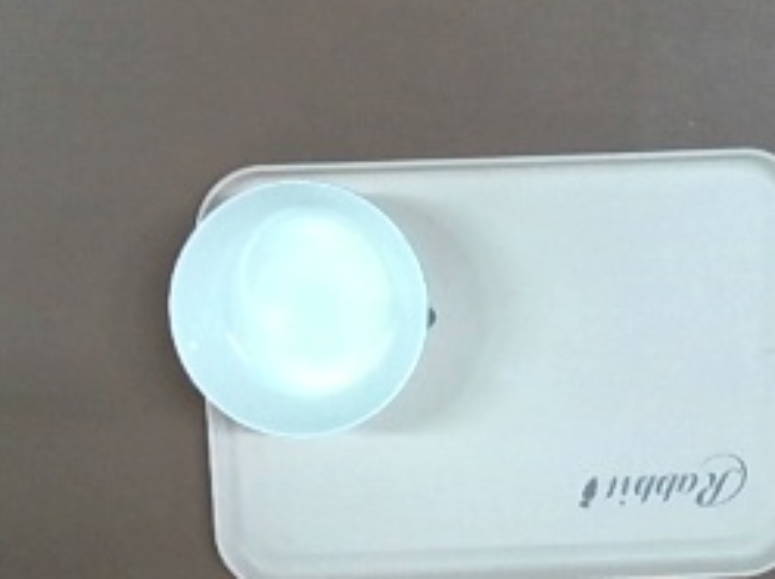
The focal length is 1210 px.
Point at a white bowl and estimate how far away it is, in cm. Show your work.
Pixel: (297, 284)
Edges: (169, 308), (427, 308)
Span in pixels = 427 - 169 = 258 px
True span ≈ 12.1 cm
Distance = focal length * true span / span in pixels = 1210 * 12.1 / 258 = 56.7 cm
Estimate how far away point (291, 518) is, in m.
0.626
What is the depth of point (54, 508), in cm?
62.5
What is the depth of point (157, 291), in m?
0.609
